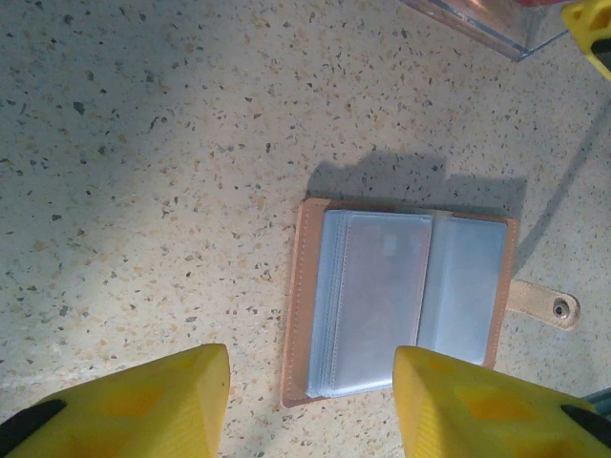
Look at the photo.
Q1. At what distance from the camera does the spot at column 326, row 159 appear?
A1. About 18.1 centimeters from the camera.

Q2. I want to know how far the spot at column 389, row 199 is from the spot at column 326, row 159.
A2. approx 4.5 centimeters

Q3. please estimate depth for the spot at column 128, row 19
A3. About 13.4 centimeters.

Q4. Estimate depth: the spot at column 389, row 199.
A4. That's 20.3 centimeters.

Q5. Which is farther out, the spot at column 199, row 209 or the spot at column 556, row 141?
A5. Probably the spot at column 556, row 141.

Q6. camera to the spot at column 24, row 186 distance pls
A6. Somewhere near 12.7 centimeters.

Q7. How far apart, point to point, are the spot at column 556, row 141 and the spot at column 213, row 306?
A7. They're about 26.4 centimeters apart.

